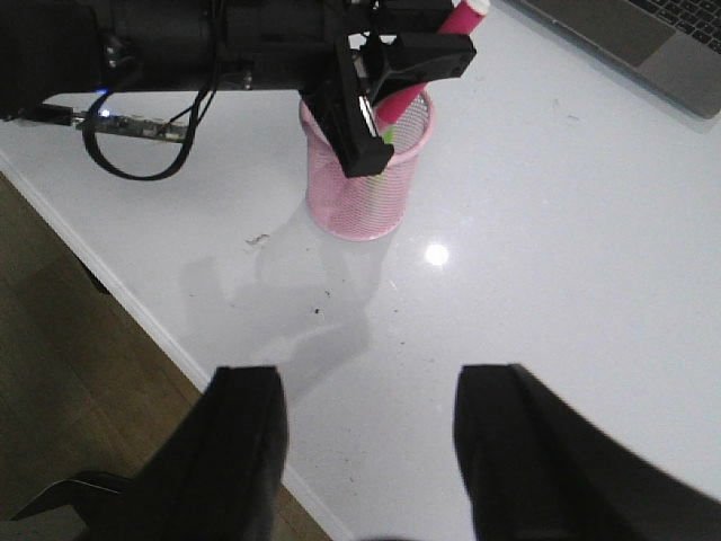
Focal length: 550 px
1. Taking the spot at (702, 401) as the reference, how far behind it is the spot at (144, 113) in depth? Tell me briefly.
Just about 9.3 centimetres.
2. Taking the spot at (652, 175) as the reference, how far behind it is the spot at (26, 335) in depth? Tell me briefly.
Just about 70.6 centimetres.
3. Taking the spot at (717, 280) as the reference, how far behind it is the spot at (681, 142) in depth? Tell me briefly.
Just about 7.3 centimetres.
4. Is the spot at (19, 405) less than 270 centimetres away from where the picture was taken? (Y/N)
Y.
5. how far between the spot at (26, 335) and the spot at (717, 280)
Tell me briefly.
Roughly 125.3 centimetres.
